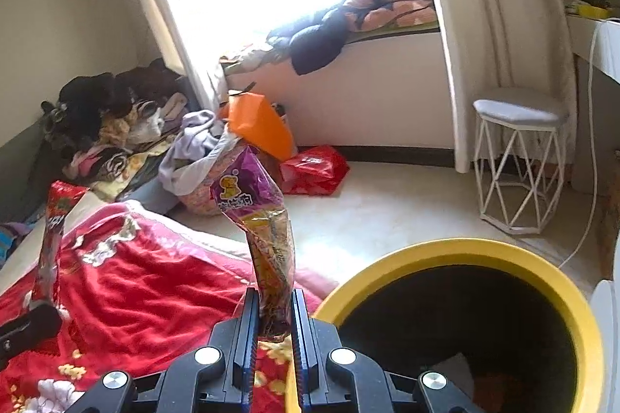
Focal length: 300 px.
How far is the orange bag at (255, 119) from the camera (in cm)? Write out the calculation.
True size ≈ 42.5 cm
Edges: (228, 101), (294, 145)
Size in pixels = √((294 - 228)² + (145 - 101)²) = 79 px
Depth = focal length × true size / size in pixels = 300 × 42.5 / 79 = 161.4 cm
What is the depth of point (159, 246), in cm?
46.8
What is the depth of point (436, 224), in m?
1.015
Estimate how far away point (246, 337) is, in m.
0.088
